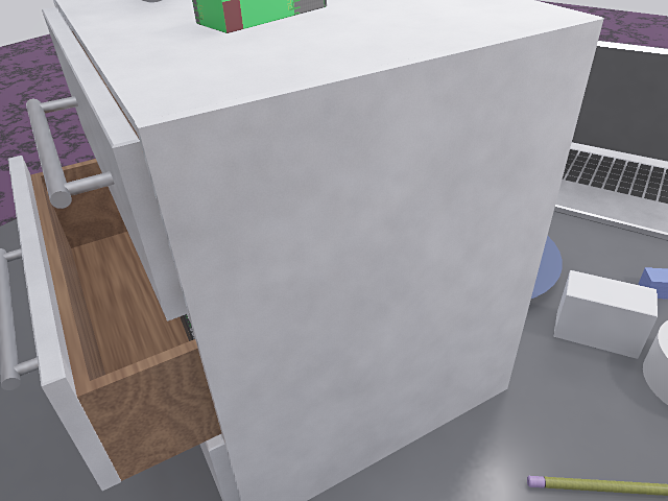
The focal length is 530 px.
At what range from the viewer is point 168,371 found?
12.51 inches

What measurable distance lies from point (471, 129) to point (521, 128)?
0.146ft

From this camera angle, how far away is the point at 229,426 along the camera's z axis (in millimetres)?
354

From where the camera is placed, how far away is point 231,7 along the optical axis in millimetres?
324

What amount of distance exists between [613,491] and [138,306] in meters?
0.443

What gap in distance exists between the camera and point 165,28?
13.58 inches

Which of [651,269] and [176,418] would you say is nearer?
[176,418]

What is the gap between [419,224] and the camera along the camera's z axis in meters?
0.342

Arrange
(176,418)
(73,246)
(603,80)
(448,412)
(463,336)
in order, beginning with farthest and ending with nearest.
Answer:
(603,80), (73,246), (448,412), (463,336), (176,418)

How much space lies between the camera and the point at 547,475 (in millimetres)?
471

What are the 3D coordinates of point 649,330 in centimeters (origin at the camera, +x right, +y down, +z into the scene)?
(32.4, 8.2, 54.4)

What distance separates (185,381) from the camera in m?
0.329

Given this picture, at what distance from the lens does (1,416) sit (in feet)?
1.772

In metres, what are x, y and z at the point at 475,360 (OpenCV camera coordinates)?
(0.128, 0.099, 0.479)

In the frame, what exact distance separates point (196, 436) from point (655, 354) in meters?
0.448

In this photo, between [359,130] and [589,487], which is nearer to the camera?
[359,130]

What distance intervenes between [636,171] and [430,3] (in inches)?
25.42
